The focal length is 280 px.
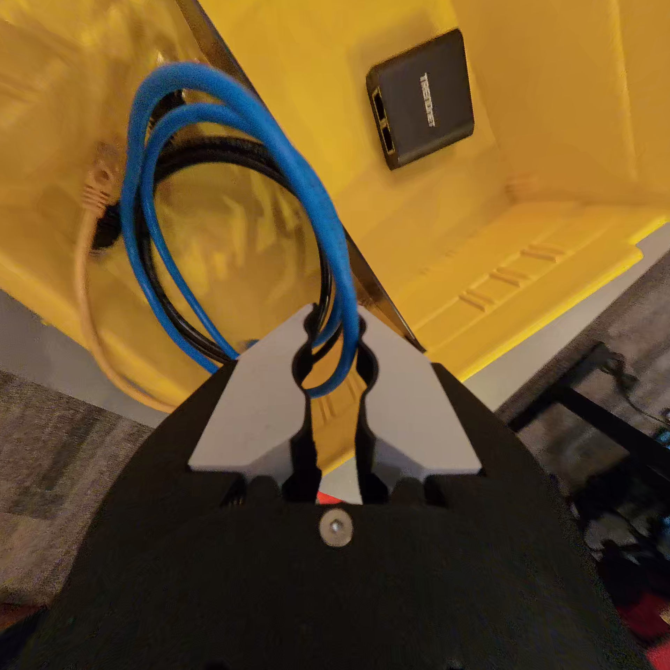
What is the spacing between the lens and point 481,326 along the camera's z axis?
161 mm

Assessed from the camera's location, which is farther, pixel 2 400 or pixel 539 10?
pixel 2 400

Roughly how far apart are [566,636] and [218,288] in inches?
8.40

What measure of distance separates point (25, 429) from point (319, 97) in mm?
1352

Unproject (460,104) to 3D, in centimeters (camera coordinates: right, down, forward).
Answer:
(7.4, -13.6, 16.6)

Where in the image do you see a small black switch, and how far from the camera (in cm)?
(420, 99), 16.1 cm

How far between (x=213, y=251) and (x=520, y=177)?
0.729 feet

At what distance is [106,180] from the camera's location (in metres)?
0.15

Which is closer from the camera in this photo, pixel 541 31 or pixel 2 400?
pixel 541 31

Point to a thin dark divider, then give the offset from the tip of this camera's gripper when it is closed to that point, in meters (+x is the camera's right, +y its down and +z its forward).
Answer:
[377,290], offset (0.026, -0.013, 0.023)

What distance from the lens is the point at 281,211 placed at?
190 millimetres

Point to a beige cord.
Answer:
(85, 290)

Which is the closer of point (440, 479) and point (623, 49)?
point (440, 479)

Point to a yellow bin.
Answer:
(507, 275)

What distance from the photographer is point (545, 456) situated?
5.230 feet

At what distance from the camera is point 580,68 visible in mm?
137

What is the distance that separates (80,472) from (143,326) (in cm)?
131.5

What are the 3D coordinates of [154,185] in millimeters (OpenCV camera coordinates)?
(-97, -80, 150)

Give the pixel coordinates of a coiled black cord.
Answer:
(224, 145)

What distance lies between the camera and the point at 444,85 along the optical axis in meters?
0.16

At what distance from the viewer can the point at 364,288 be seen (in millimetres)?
218

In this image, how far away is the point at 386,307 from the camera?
18.0 cm
